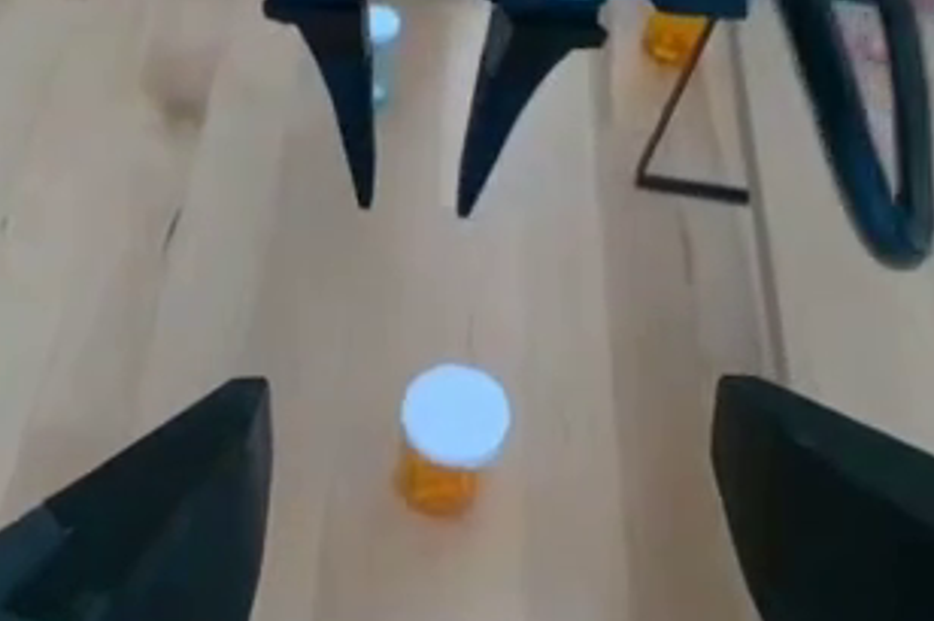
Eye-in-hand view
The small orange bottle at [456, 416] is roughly 4.1 centimetres across.
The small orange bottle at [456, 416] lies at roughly 40.9 centimetres from the camera.
